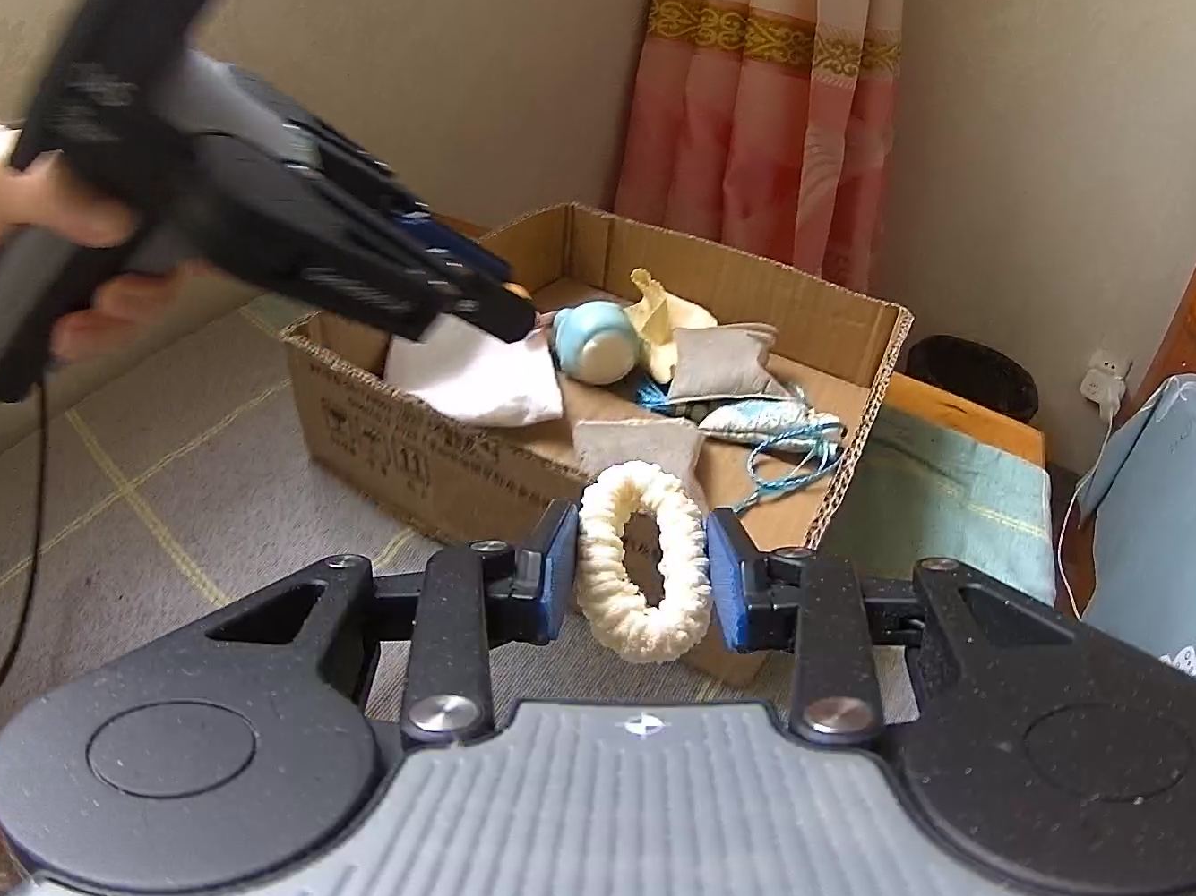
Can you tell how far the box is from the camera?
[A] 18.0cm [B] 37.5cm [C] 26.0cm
C

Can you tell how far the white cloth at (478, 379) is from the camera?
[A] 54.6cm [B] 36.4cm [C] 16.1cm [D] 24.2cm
B

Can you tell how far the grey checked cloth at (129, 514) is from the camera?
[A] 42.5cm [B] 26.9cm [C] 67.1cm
B

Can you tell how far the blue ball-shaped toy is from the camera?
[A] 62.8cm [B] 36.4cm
B

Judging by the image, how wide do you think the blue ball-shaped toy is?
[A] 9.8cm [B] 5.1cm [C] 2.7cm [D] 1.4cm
B

